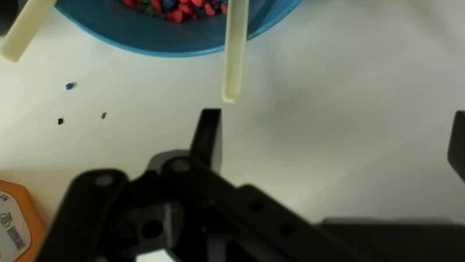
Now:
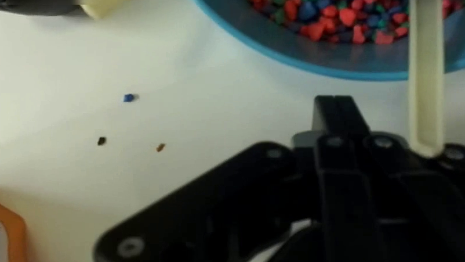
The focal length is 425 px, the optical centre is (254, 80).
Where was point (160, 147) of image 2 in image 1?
[103, 115]
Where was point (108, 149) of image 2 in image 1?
[67, 125]
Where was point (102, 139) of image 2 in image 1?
[60, 120]
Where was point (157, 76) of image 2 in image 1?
[85, 66]
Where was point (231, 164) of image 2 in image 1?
on the gripper
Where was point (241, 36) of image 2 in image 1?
[115, 44]
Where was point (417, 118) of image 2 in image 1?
[227, 80]
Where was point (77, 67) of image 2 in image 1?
[24, 73]
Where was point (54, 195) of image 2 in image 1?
[40, 166]
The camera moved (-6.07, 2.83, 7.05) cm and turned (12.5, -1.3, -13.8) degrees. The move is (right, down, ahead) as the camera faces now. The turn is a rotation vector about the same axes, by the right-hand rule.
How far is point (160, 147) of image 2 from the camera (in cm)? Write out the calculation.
Match in image 1: (103, 115)
Lens distortion: small
With the camera's turn undone = (103, 115) rotated by (-12.5, 1.3, 13.8) degrees = (94, 172)
Disparity in x = 94 - 160 = -66 px
Pixels from centre = 94 - 254 = -160 px
Depth = (focal length * move right - pixels from centre * move ahead) / disparity = (425 * (-6.07) - (-160) * 7.05) / (-66) = (-2579.75 - (-1128)) / (-66) = -1451.75 / (-66) = 22.0 cm
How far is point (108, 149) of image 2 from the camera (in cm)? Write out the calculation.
Match in image 1: (67, 125)
Lens distortion: small
With the camera's turn undone = (67, 125) rotated by (-12.5, 1.3, 13.8) degrees = (55, 173)
Disparity in x = 55 - 108 = -53 px
Pixels from centre = 55 - 254 = -199 px
Depth = (focal length * move right - pixels from centre * move ahead) / disparity = (425 * (-6.07) - (-199) * 7.05) / (-53) = (-2579.75 - (-1402.95)) / (-53) = -1176.8 / (-53) = 22.2 cm
